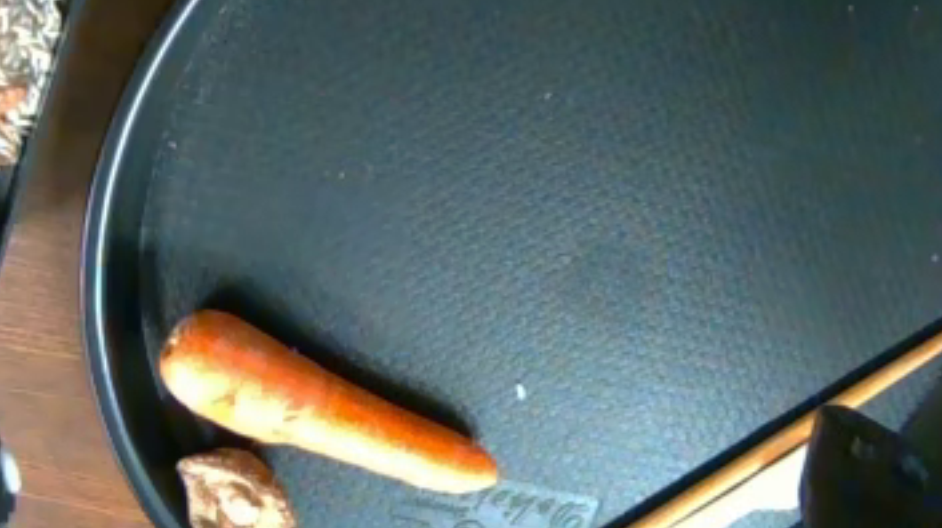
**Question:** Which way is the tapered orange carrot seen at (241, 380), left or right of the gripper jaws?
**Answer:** I'm going with left.

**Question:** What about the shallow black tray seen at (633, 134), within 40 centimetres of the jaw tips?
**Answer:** Yep.

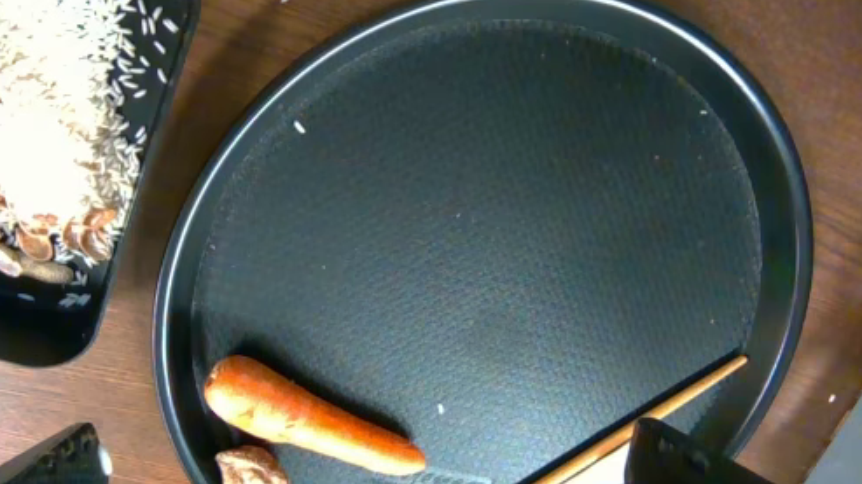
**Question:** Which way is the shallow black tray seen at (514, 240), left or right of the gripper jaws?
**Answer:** I'm going with right.

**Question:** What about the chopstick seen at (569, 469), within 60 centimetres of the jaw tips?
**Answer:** Yep.

